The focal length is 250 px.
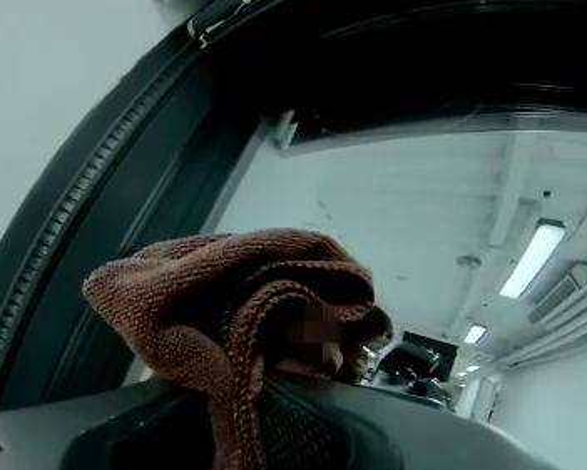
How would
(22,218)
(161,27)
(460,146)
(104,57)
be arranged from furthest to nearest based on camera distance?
1. (460,146)
2. (161,27)
3. (104,57)
4. (22,218)

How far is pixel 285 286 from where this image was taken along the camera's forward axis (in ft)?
0.26

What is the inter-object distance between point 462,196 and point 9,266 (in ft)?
7.53

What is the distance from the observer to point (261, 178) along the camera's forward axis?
48.7 cm

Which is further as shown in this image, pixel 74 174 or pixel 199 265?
pixel 74 174

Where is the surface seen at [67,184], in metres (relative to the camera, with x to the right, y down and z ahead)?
(-0.261, -0.065, 0.223)

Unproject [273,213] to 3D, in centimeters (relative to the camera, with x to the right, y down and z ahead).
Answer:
(-4.2, -4.6, 53.4)

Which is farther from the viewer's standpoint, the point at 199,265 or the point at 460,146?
the point at 460,146

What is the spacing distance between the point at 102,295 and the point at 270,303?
0.183ft

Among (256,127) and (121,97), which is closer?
(121,97)

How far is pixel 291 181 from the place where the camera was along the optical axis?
1.925ft

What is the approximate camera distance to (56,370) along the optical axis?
193 millimetres

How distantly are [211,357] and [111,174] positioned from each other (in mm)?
277

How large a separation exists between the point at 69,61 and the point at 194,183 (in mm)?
241

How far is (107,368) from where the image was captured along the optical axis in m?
0.25

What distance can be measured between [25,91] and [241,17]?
282mm

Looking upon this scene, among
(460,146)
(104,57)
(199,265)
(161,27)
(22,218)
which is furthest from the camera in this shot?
(460,146)

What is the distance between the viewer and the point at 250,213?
46.1 cm

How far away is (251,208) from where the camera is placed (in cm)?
46.5

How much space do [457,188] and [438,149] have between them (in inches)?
14.17

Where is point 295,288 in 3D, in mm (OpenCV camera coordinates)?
(1, 17, 81)

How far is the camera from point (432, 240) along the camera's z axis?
236.7 cm

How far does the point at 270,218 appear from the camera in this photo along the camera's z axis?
0.53m
